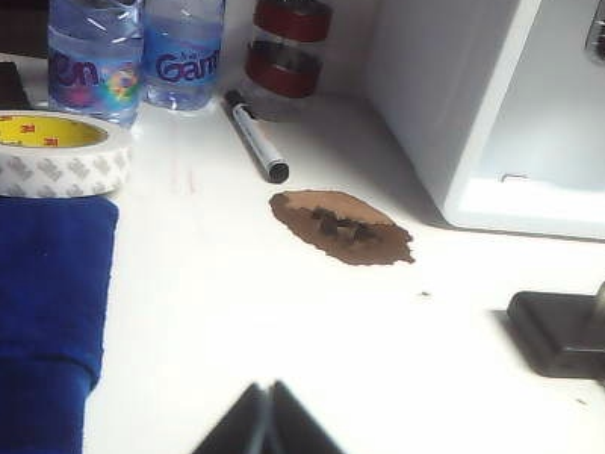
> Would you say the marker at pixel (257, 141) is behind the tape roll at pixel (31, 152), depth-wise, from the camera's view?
yes
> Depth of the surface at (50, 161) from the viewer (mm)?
381 mm
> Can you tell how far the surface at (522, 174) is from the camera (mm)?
516 mm
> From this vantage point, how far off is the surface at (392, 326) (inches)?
15.0 in
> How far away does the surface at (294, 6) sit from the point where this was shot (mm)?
561 mm
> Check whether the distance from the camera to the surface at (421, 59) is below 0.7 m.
yes
